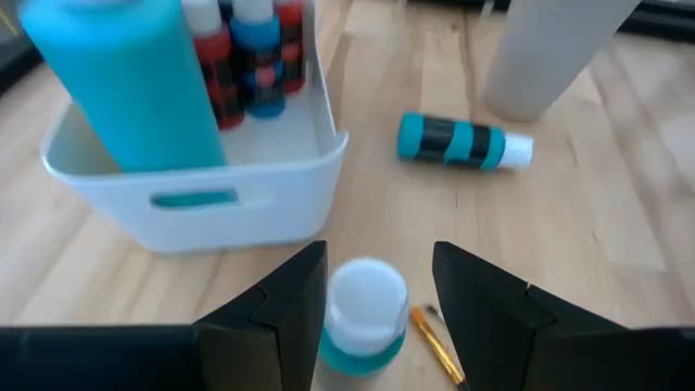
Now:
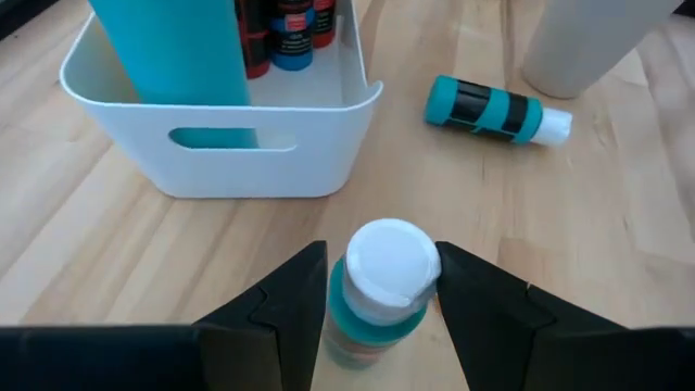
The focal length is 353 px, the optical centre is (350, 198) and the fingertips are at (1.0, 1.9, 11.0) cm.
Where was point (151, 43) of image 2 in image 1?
[128, 123]
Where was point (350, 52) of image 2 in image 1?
[320, 96]
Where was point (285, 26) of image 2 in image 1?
[255, 78]
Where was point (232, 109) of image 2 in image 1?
[208, 171]
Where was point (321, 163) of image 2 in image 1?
[298, 210]
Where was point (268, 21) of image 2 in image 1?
[240, 75]
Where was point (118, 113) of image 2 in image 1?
[101, 186]
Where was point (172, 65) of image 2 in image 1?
[148, 138]
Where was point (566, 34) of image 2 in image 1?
[518, 65]
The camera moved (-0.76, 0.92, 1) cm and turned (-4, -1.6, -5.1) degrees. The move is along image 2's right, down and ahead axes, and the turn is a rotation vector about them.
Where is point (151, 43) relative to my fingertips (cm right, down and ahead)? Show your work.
Match in image 1: (128, 123)
Lens distortion: small
With the camera's turn undone = (128, 123) rotated by (4, 1.6, 5.1) degrees = (146, 79)
Shift in y = 79 − 43 = 36 px
Pixels from centre = 79 − 198 = -119 px
Depth = (focal length × move down − pixels from centre × move ahead) / shift = (353 × 0.92 − (-119) × 1) / 36 = (324.76 − (-119)) / 36 = 443.76 / 36 = 12.3 cm
Right of the camera = (x − centre x) × depth / focal length = (151 − 350) × 12.3 / 353 = -6.9 cm
Down from the camera = (y − centre y) × depth / focal length = (43 − 198) × 12.3 / 353 = -5.4 cm
Offset = (right, down, depth) − fingertips = (-6.9, -5.4, 12.3) − (1.0, 1.9, 11.0) = (-7.9, -7.3, 1.3) cm
Between the fingers? no
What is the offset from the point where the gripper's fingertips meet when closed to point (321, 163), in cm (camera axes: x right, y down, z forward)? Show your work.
Match in image 1: (298, 210)
Lens distortion: small
With the camera's turn undone = (298, 210) rotated by (4, 1.6, 5.1) degrees = (308, 181)
Shift in y = 181 − 163 = 18 px
Pixels from centre = 181 − 198 = -17 px
Depth = (focal length × move down − pixels from centre × move ahead) / shift = (353 × 0.92 − (-17) × 1) / 18 = (324.76 − (-17)) / 18 = 341.76 / 18 = 19.0 cm
Right of the camera = (x − centre x) × depth / focal length = (321 − 350) × 19.0 / 353 = -1.6 cm
Down from the camera = (y − centre y) × depth / focal length = (163 − 198) × 19.0 / 353 = -1.9 cm
Offset = (right, down, depth) − fingertips = (-1.6, -1.9, 19.0) − (1.0, 1.9, 11.0) = (-2.6, -3.8, 8.0) cm
Between the fingers? no
